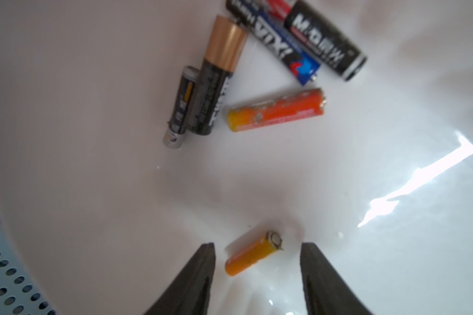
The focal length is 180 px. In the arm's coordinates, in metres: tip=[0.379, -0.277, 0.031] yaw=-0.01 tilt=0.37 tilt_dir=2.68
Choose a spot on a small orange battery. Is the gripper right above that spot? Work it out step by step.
Small orange battery: at (300, 105)
Where the gripper would land: (261, 237)
Offset right in the picture ≈ 0.017 m
Offset up in the picture ≈ 0.069 m
Picture right, in the arm's axes = (cos(yaw), sin(yaw)) = (cos(-0.01), sin(-0.01)) = (1.000, -0.010)
Picture up, in the arm's axes = (-sin(yaw), cos(yaw)) = (0.010, 1.000)
Move = offset right * picture right + offset up * picture up = 0.017 * (1.000, -0.010) + 0.069 * (0.010, 1.000) = (0.018, 0.069) m
Target = tip + move = (0.379, -0.277) + (0.018, 0.069) = (0.397, -0.208) m
Distance to move = sqrt(0.018^2 + 0.069^2) = 0.071 m
Lined up (within 0.02 m)? 0.071 >= 0.02, so no
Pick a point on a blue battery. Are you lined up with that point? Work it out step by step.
Blue battery: at (250, 14)
Where the gripper would land: (261, 237)
Offset right in the picture ≈ -0.004 m
Offset up in the picture ≈ 0.102 m
Picture right, in the arm's axes = (cos(yaw), sin(yaw)) = (cos(-0.01), sin(-0.01)) = (1.000, -0.010)
Picture up, in the arm's axes = (-sin(yaw), cos(yaw)) = (0.010, 1.000)
Move = offset right * picture right + offset up * picture up = -0.004 * (1.000, -0.010) + 0.102 * (0.010, 1.000) = (-0.003, 0.102) m
Target = tip + move = (0.379, -0.277) + (-0.003, 0.102) = (0.376, -0.175) m
Distance to move = sqrt((-0.003)^2 + 0.102^2) = 0.102 m
Lined up (within 0.02 m)? 0.102 >= 0.02, so no
